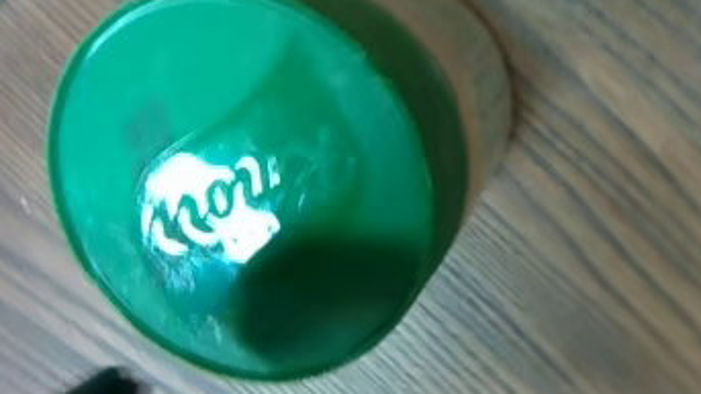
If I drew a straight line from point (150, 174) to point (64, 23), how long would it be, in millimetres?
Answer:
127 mm
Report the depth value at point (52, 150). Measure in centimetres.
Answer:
11.6 cm
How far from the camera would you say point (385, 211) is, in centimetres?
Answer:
9.7 cm
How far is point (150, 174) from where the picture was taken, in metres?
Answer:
0.107 m
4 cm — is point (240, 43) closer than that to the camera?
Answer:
no
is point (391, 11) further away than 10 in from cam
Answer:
no
